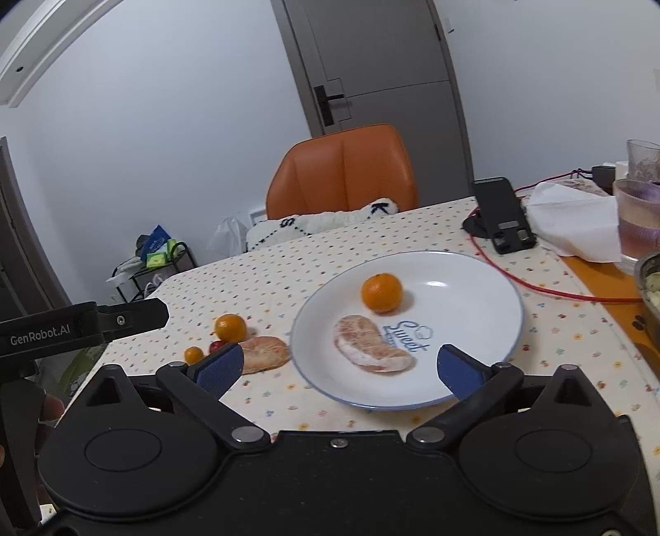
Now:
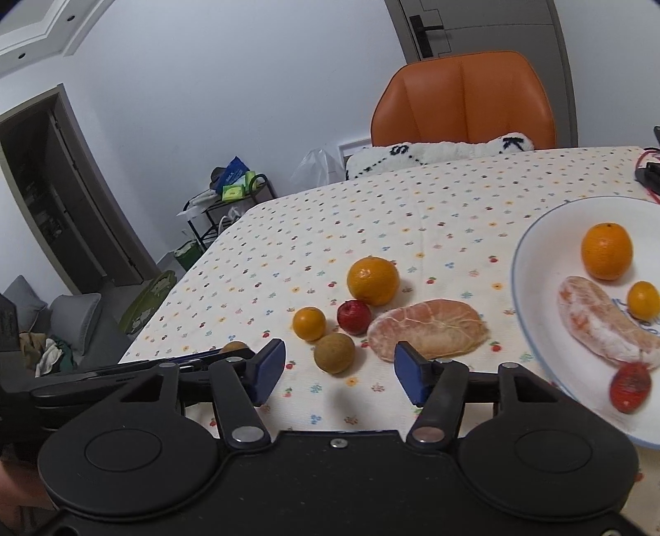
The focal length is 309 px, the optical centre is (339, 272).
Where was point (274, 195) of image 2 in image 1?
[194, 261]
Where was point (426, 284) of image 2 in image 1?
[265, 329]
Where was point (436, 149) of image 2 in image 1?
[317, 219]
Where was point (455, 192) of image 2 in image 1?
[305, 262]
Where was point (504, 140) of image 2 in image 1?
[372, 206]
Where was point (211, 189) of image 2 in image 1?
[136, 256]
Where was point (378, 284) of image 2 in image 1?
[229, 330]
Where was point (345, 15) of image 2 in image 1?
[257, 88]
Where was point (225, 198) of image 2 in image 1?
[149, 265]
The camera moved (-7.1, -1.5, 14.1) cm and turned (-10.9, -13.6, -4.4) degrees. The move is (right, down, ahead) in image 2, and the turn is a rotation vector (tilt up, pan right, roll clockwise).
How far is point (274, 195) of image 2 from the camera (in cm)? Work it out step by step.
Match in image 1: (194, 261)
Lens distortion: too large to triangulate
Estimated depth: about 189.6 cm
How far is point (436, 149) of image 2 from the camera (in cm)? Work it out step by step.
Match in image 1: (317, 219)
Lens distortion: too large to triangulate
Estimated depth: about 63.4 cm
